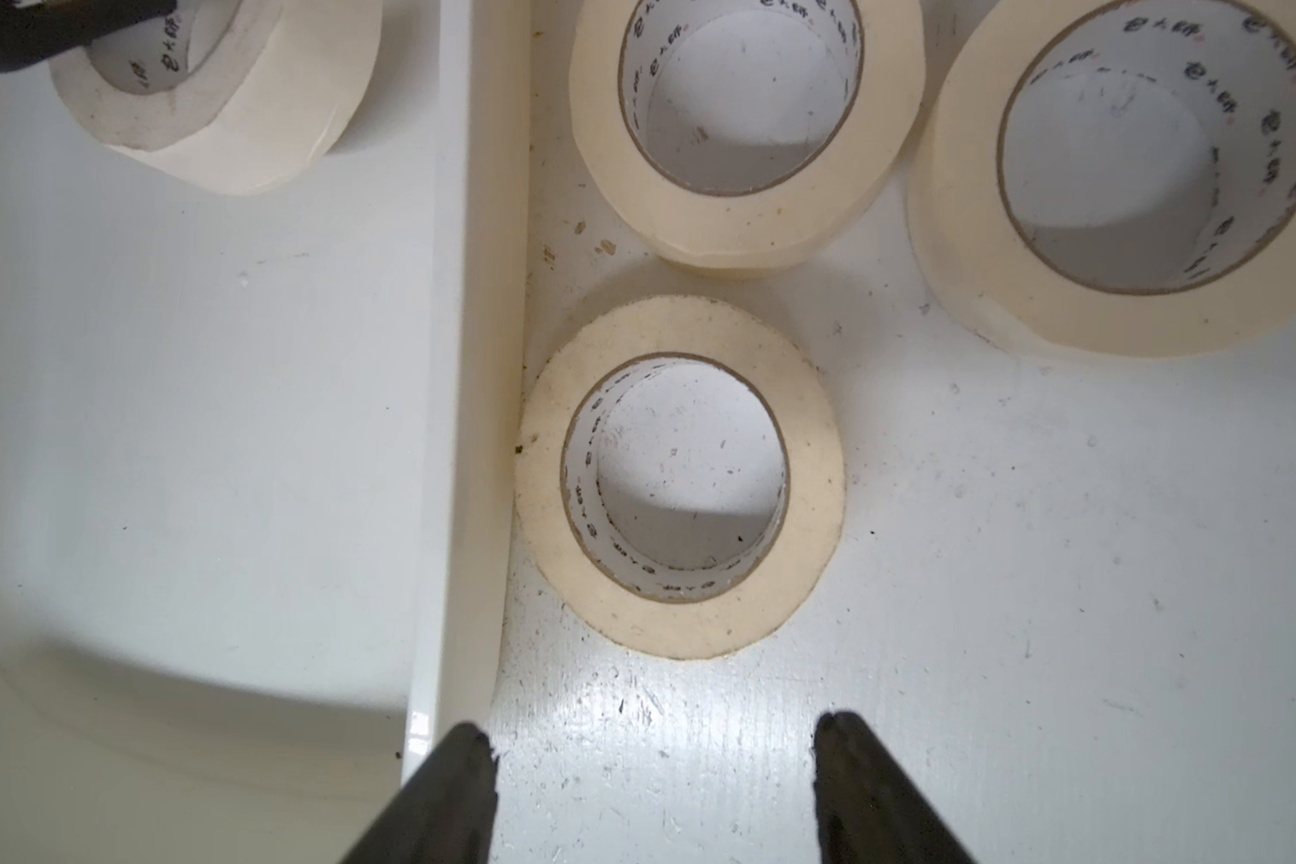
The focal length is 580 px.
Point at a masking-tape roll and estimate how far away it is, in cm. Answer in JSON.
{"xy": [748, 39], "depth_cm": 22.3}
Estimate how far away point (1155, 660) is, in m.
0.20
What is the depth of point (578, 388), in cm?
20.4
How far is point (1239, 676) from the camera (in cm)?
19.5
